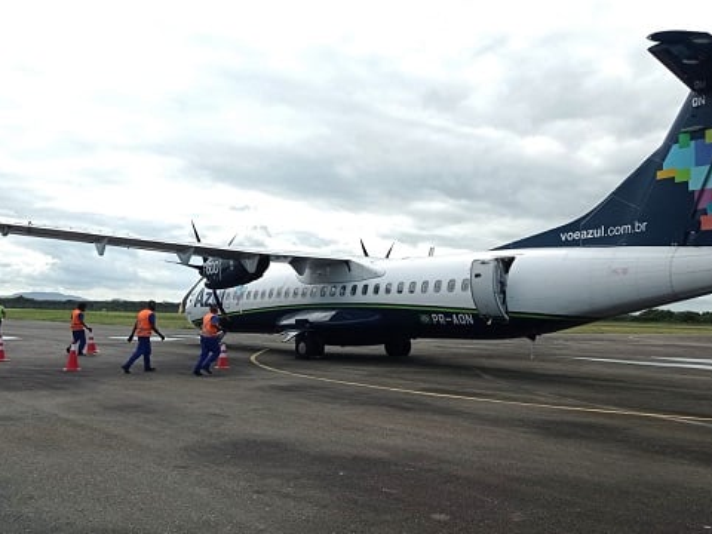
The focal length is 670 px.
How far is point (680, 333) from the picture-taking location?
5168 centimetres

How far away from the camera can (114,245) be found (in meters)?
20.7

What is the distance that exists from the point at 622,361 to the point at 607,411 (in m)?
12.4

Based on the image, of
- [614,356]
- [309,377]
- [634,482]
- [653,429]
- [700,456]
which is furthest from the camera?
[614,356]

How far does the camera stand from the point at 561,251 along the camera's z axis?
51.1 feet

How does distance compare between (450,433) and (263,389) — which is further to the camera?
(263,389)

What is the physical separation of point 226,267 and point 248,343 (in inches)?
321

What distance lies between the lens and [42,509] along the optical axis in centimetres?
525

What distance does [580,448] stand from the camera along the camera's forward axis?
7578 mm

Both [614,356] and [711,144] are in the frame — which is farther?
[614,356]

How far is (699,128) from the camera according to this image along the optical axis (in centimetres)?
1317

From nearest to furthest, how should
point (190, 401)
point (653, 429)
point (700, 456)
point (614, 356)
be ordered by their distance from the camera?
point (700, 456) < point (653, 429) < point (190, 401) < point (614, 356)

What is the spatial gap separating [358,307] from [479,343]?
15208 millimetres

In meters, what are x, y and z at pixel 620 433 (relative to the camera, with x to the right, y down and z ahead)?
(3.43, 2.17, 8.57)

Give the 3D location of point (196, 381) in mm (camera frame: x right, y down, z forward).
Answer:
(-3363, 2431, 14261)

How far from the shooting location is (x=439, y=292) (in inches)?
702

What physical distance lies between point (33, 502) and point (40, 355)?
17.0m

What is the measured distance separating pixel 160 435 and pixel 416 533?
182 inches

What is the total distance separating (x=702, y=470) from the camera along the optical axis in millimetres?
6598

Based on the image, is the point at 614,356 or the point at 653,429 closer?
the point at 653,429

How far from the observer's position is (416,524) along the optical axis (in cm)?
488

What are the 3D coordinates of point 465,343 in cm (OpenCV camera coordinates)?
(554, 389, 3383)

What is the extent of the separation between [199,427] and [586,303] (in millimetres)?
9176
